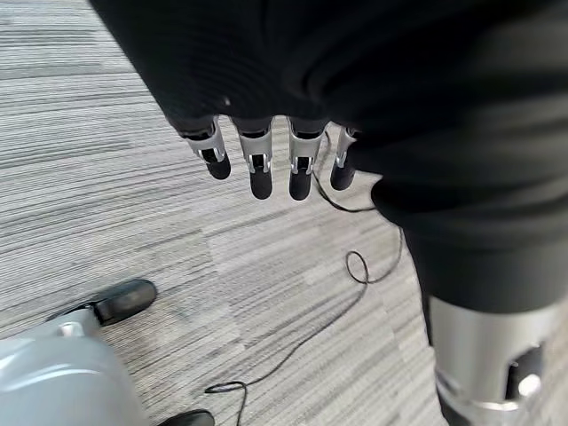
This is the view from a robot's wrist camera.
What distance is the spot at (116,115) from the camera at (cm)? Use a full sentence. Along the camera's viewing axis, the spot at (116,115) is 57.3 centimeters out.
The spot at (123,258) is further than the spot at (516,381) by how much (cm)? Use a full sentence. The depth offset of the spot at (123,258) relative to the spot at (516,381) is 46.8 centimeters.
Please report the distance between the lens and the spot at (388,350). Use cm. Use a full sentence. The spot at (388,350) is at a depth of 87.3 centimeters.
Roughly how far is the spot at (510,141) from the spot at (314,311) in the actual scene (cm)? Use a full sentence. distance from the spot at (510,141) to the spot at (314,311) is roughly 74.4 centimeters
Tell me how far into the scene the spot at (314,311) sits, measured from the camera. Use cm. Use a full sentence. The photo places the spot at (314,311) at a depth of 75.1 centimeters.
